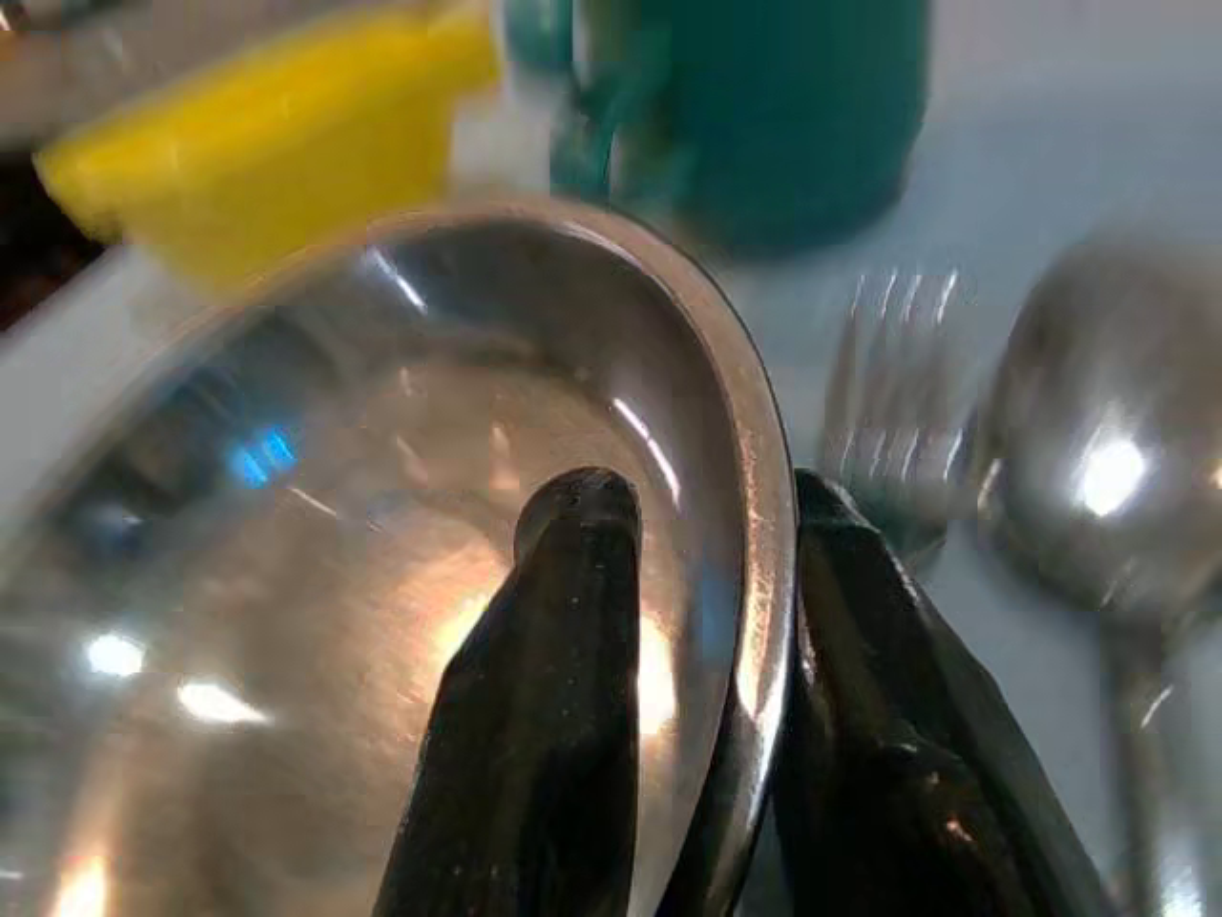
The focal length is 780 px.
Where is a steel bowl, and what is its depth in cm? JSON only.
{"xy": [243, 591], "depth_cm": 16.0}
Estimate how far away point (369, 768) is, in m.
0.127
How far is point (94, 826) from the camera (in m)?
0.138
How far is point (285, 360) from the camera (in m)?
0.163
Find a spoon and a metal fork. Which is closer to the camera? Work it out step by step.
Spoon: at (1096, 449), depth ≈ 11.7 cm
Metal fork: at (892, 438), depth ≈ 14.0 cm
Depths: 11.7 < 14.0
Answer: spoon
